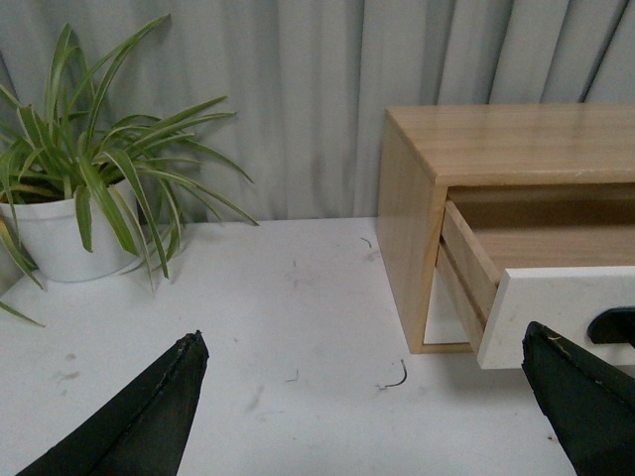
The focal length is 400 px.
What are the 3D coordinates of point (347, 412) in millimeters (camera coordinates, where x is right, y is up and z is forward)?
(28, -157, 367)

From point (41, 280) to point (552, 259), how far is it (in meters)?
0.634

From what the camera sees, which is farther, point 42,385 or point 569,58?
point 569,58

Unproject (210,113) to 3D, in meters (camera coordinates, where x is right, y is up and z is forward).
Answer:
(-0.157, 0.191, 0.579)

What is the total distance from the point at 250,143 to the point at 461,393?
452 millimetres

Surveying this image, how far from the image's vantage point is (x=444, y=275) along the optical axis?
340mm

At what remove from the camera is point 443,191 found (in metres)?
0.325

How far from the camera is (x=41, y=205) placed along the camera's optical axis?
462mm

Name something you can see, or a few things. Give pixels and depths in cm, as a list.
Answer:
- potted plant (89,178): 45.4 cm

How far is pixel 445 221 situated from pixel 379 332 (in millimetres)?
174

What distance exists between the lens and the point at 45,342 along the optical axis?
45.0cm

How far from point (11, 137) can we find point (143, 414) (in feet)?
1.969

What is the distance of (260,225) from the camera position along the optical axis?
680 millimetres

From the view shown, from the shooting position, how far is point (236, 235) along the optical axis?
25.63 inches

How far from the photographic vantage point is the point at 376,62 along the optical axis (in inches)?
21.44

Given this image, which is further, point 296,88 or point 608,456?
point 296,88

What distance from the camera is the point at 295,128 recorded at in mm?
600

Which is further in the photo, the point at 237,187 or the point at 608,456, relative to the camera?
the point at 237,187
